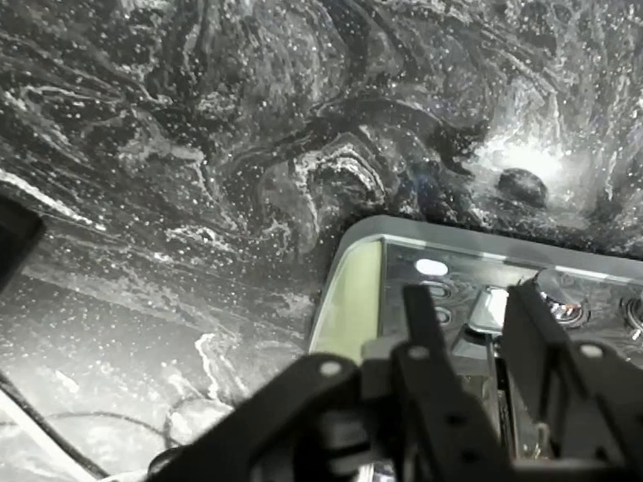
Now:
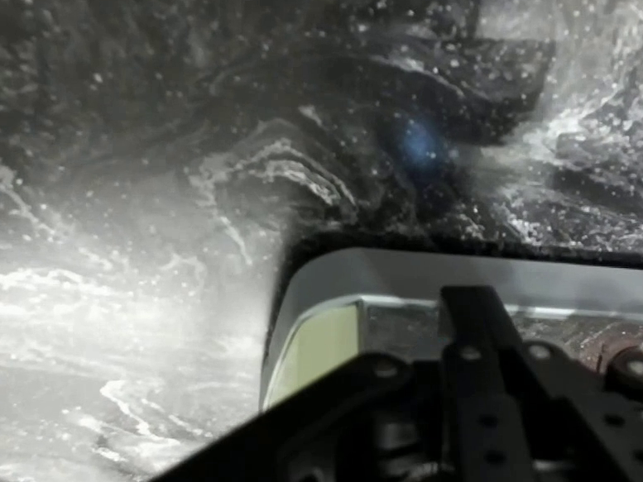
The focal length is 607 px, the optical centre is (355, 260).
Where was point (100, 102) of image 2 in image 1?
[261, 117]
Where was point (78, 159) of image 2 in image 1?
[240, 150]
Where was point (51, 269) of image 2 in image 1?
[200, 226]
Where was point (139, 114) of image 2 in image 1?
[278, 125]
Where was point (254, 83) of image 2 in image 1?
[339, 111]
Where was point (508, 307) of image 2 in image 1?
[469, 256]
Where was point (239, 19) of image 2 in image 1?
[337, 78]
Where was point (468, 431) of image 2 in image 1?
on the gripper
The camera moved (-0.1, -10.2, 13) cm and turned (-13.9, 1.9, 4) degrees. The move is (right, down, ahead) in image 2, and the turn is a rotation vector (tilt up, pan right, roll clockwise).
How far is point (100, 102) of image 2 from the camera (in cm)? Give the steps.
Match in image 1: (261, 117)
Lens distortion: small
With the camera's turn undone = (261, 117) rotated by (13.9, -1.9, -4) degrees = (214, -44)
Disparity in y = -44 − 102 = -146 px
Pixels from centre = -44 − 260 = -304 px
Depth = (focal length × move down − pixels from centre × move ahead) ÷ disparity = (607 × (-10.2) − (-304) × 13) ÷ (-146) = (-6191.4 − (-3952)) ÷ (-146) = -2239.4 ÷ (-146) = 15.3 cm
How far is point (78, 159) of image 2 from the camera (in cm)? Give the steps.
Match in image 1: (240, 150)
Lens distortion: small
With the camera's turn undone = (240, 150) rotated by (13.9, -1.9, -4) degrees = (196, -4)
Disparity in y = -4 − 159 = -163 px
Pixels from centre = -4 − 260 = -264 px
Depth = (focal length × move down − pixels from centre × move ahead) ÷ disparity = (607 × (-10.2) − (-264) × 13) ÷ (-163) = (-6191.4 − (-3432)) ÷ (-163) = -2759.4 ÷ (-163) = 16.9 cm
